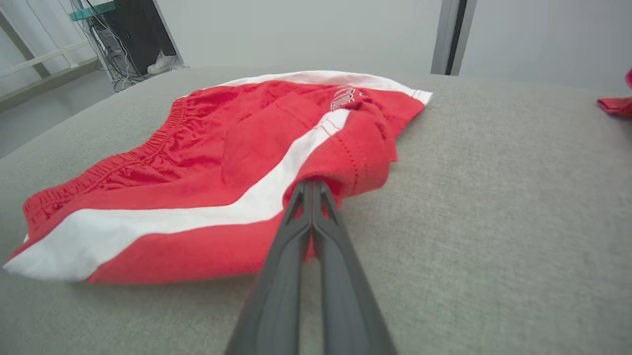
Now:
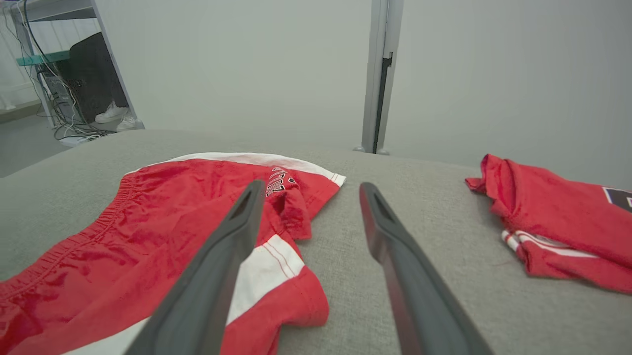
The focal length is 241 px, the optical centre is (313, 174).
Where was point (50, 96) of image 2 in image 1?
[105, 51]
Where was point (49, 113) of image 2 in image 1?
[106, 67]
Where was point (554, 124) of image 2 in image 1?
out of view
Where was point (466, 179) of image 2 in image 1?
[599, 100]
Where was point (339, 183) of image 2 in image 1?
[424, 101]
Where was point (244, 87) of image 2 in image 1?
[290, 13]
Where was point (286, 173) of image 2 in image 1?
[355, 90]
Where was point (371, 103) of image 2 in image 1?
[447, 19]
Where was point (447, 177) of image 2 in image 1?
[570, 98]
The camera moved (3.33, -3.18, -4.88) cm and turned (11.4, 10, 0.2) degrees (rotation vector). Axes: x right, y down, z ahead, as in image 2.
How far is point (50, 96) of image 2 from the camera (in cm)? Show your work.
Match in image 1: (105, 51)
Lens distortion: too large to triangulate
Depth by eye ≈ 161.0 cm
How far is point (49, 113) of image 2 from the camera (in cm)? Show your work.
Match in image 1: (106, 67)
Lens distortion: too large to triangulate
Depth by eye ≈ 164.5 cm
